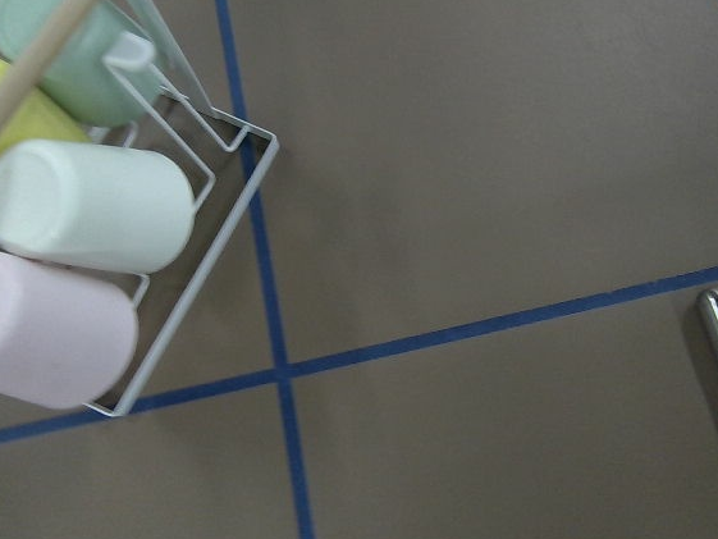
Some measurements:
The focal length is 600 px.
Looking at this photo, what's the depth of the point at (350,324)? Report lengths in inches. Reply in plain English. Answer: Looking through the camera, the point at (350,324) is about 17 in away.
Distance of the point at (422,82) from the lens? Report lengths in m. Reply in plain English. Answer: In this image, the depth of the point at (422,82) is roughly 0.46 m.
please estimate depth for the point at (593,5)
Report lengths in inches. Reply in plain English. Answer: The point at (593,5) has a depth from the camera of 19 in.
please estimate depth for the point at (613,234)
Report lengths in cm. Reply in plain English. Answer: The point at (613,234) appears at a camera distance of 42 cm.
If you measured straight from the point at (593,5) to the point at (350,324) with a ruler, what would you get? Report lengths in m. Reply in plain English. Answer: Measured point to point, the point at (593,5) and the point at (350,324) are 0.32 m apart.
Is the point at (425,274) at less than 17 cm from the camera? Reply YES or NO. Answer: NO
